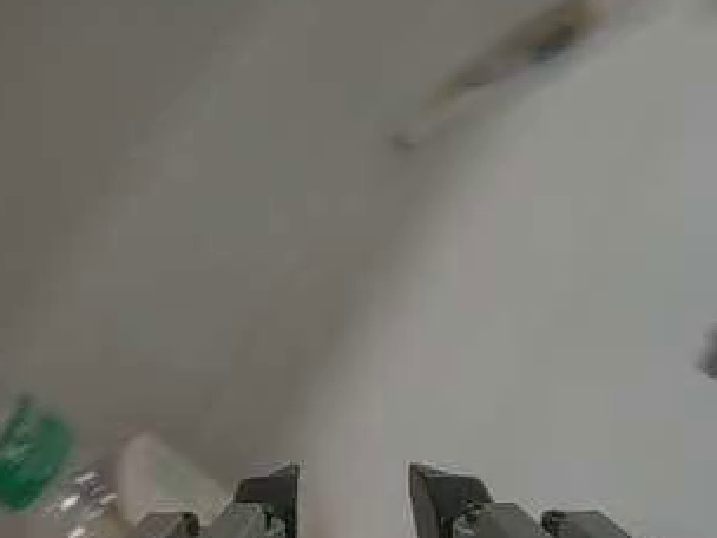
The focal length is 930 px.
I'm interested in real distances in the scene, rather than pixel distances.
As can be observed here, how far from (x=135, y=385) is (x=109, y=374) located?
1.6 centimetres

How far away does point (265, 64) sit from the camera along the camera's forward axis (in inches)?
21.79

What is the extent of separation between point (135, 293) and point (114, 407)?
0.203ft

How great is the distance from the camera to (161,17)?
0.513 metres

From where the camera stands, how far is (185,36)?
52.3cm

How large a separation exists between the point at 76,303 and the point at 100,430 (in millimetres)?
70

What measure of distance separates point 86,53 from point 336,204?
0.175m

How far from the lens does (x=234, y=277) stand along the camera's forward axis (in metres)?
0.536

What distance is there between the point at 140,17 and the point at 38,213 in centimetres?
12.3

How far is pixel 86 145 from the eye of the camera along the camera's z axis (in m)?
0.489

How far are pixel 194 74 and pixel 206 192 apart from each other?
6.8 cm

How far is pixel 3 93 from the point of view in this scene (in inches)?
18.16

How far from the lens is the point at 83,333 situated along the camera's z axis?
0.481 m

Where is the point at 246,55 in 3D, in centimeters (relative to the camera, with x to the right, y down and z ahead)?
(-6.7, -12.6, 54.6)

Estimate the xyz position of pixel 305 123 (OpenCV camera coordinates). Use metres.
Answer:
(-0.033, -0.089, 0.569)

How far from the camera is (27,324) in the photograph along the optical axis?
1.531ft

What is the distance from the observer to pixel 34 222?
471 millimetres

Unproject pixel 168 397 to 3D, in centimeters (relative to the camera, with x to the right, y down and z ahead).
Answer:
(-10.5, 7.1, 50.5)
